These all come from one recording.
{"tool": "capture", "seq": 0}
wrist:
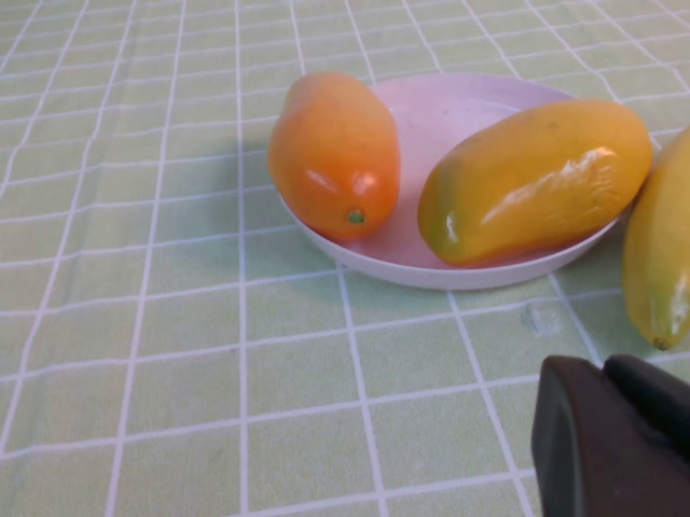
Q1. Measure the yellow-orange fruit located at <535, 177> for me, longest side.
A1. 104 millimeters

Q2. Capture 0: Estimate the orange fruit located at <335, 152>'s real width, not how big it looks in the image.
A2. 66 millimeters

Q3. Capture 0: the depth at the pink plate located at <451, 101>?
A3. 405 millimeters

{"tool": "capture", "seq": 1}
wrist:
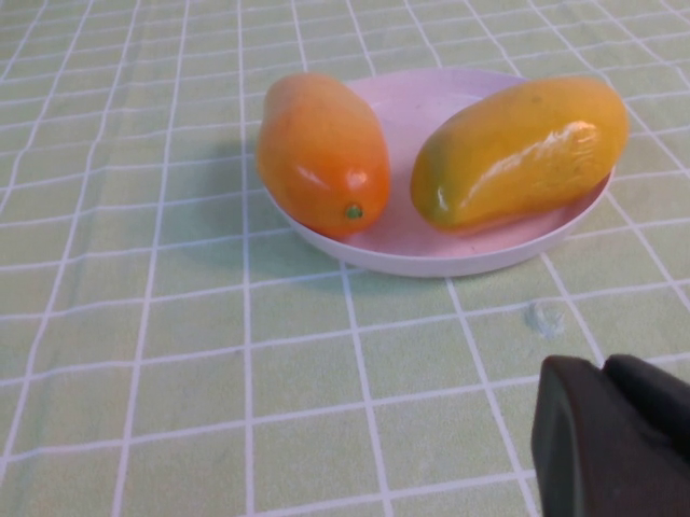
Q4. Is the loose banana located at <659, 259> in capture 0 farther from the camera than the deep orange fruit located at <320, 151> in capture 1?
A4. no

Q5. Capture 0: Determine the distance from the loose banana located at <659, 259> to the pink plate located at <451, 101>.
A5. 195 millimeters

